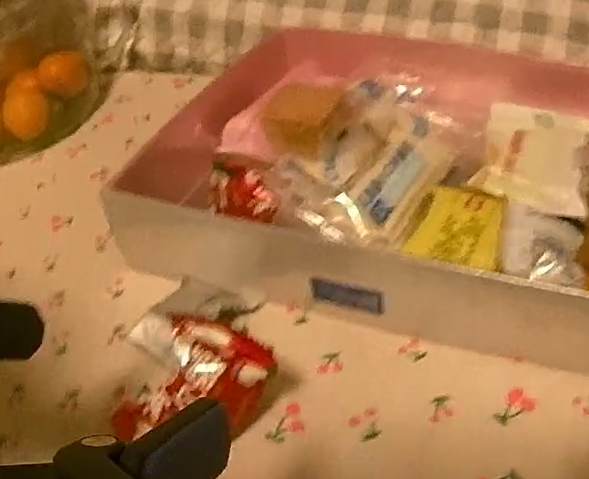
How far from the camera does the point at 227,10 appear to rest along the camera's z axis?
463mm

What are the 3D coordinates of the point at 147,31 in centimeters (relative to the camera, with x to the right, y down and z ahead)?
(-12.2, -16.4, 48.6)

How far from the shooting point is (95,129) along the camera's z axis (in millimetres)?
451

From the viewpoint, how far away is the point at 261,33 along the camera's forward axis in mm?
456

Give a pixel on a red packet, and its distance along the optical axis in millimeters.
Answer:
[213, 354], 230 millimeters

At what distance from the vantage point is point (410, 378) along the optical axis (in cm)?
25.1

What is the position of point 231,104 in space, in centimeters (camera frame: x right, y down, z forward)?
(-4.0, -8.2, 38.8)

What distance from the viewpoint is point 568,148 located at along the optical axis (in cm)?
31.0

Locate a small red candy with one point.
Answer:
(136, 415)

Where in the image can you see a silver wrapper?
(200,300)

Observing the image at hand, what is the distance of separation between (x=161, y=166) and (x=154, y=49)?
19.4 centimetres

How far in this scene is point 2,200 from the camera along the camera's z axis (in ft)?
1.321

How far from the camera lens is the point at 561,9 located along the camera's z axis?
1.250ft

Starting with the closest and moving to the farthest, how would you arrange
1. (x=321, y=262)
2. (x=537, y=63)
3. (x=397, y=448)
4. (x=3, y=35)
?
(x=397, y=448) < (x=321, y=262) < (x=537, y=63) < (x=3, y=35)

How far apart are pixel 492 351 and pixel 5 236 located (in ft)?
0.957

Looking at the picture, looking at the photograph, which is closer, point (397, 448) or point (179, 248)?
point (397, 448)

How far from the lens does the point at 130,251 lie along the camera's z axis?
31.9 cm

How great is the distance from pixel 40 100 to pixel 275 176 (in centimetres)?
22.1

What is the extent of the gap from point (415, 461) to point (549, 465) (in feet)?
0.164

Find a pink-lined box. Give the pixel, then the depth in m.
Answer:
[385, 290], 0.254 m
